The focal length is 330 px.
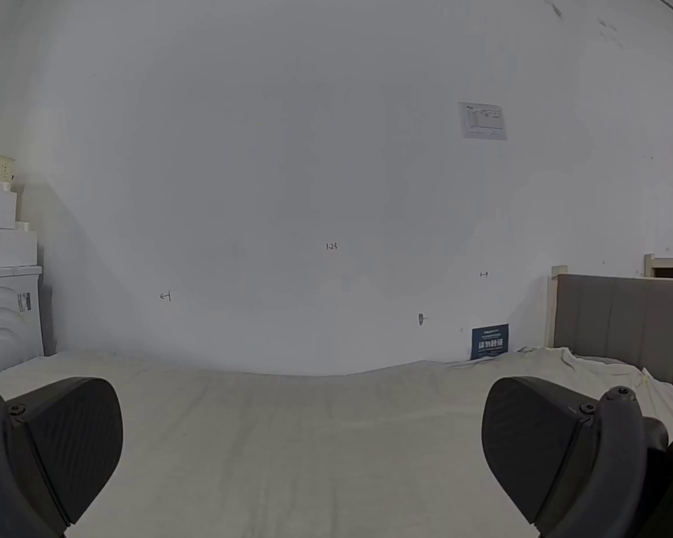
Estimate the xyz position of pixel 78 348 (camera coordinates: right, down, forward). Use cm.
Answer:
(-111.7, 40.1, 112.2)

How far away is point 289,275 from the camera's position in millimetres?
1187

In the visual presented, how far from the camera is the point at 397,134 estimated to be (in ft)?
3.891

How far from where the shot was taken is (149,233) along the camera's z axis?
1138 millimetres

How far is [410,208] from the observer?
1207mm

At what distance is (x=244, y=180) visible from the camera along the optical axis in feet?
3.781

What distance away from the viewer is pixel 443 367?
3.785ft

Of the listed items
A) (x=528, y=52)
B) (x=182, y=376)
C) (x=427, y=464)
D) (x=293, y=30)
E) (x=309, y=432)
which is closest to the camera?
(x=427, y=464)

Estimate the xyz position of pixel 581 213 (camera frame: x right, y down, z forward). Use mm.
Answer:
(1178, -213, 1273)

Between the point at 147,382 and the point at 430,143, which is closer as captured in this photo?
the point at 147,382

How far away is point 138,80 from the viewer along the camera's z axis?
108.0cm

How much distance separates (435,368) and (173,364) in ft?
3.194

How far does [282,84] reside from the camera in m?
1.136

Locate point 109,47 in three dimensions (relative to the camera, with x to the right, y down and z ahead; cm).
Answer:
(-108.6, -104.1, 104.6)

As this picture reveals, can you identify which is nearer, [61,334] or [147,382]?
[147,382]

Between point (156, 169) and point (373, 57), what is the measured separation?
101.3cm

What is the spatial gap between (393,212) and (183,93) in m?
0.990

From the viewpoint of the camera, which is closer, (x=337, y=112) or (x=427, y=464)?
(x=427, y=464)

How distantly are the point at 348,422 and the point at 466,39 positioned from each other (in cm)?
159.6

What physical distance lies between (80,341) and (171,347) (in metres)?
0.481

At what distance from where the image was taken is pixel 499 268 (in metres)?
1.251

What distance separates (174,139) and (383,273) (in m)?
0.979

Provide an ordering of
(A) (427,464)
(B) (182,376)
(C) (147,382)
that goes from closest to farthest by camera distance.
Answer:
1. (A) (427,464)
2. (C) (147,382)
3. (B) (182,376)
